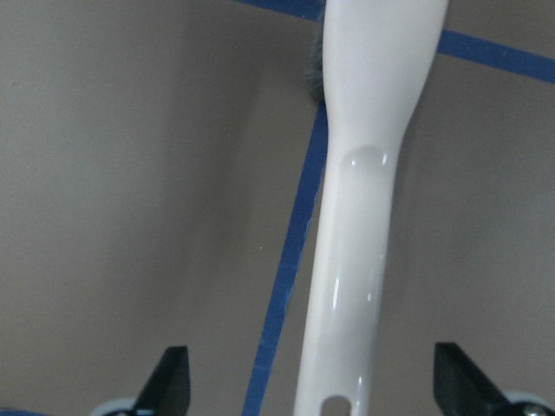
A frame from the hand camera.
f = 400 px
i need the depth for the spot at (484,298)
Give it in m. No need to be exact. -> roughly 0.21 m
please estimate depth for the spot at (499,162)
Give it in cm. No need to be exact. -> roughly 19 cm
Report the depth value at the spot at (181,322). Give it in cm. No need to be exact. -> roughly 21 cm
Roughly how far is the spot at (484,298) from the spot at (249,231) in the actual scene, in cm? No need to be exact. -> roughly 13 cm
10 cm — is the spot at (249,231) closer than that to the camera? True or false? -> false
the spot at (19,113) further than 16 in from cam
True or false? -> false
